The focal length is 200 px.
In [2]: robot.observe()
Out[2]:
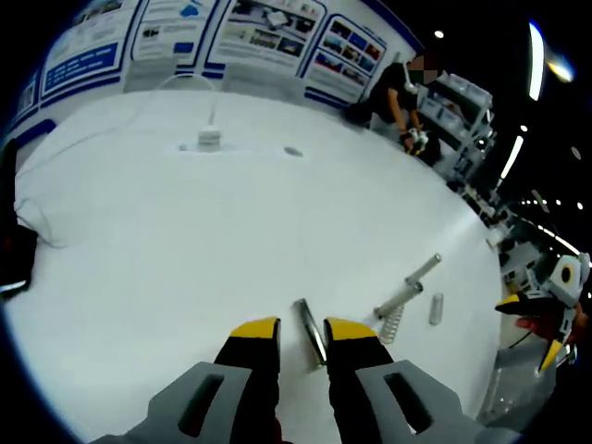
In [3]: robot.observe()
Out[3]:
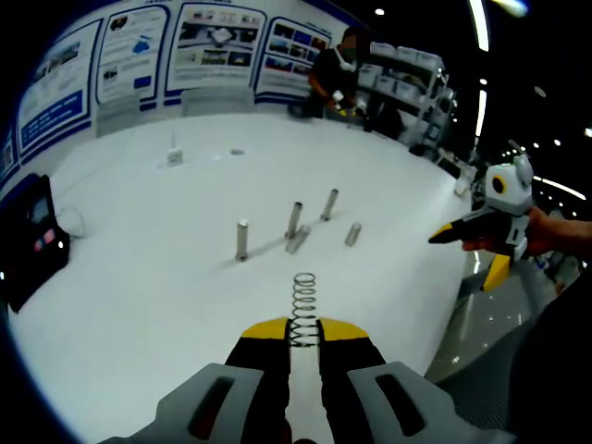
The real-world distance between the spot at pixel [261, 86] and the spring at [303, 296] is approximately 2.384 meters.
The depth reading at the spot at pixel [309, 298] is 0.217 meters.
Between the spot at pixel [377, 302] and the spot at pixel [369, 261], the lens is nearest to the spot at pixel [377, 302].
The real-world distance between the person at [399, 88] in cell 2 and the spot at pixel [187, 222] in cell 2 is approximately 1.469 meters.
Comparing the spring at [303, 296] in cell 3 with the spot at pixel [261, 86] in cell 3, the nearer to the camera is the spring at [303, 296] in cell 3.
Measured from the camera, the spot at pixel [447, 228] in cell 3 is 0.240 meters away.
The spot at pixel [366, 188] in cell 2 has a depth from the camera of 0.384 meters.
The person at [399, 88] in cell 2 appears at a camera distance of 0.968 meters.
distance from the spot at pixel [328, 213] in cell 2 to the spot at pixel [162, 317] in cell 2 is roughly 0.230 meters
